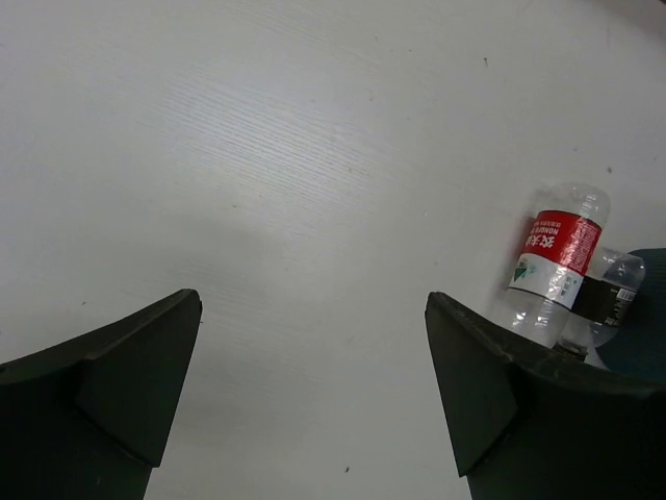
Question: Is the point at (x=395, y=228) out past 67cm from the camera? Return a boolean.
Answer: false

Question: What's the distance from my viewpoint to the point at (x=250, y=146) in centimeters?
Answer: 37.0cm

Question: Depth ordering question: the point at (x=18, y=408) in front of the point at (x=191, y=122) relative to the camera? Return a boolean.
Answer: true

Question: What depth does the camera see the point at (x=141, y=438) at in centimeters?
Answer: 10.6cm

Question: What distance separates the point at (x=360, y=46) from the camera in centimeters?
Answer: 39.2cm

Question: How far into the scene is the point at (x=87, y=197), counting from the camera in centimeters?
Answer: 33.8cm

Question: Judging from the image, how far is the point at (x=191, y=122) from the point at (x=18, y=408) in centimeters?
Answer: 33.0cm

